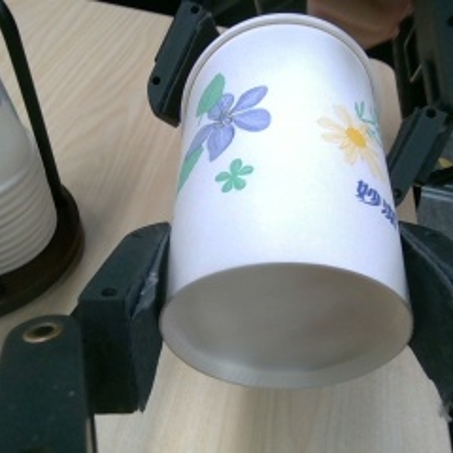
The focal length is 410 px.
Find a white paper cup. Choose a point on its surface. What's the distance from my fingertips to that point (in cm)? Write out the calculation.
Where the fingertips would meet: pixel (276, 253), depth ~ 11.4 cm
White paper cup: pixel (285, 234), depth ~ 6.9 cm
Ahead = object depth - fingertip depth = 6.9 - 11.4 = -4.5 cm
Right of the fingertips ~ -0.2 cm
Down from the fingertips ~ -0.6 cm
Straight-line distance = sqrt(ahead**2 + right**2 + down**2) = sqrt((-4.5)**2 + (-0.2)**2 + (-0.6)**2) = 4.5 cm
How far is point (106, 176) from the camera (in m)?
0.282
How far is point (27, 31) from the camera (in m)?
0.402
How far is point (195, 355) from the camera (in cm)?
8.9
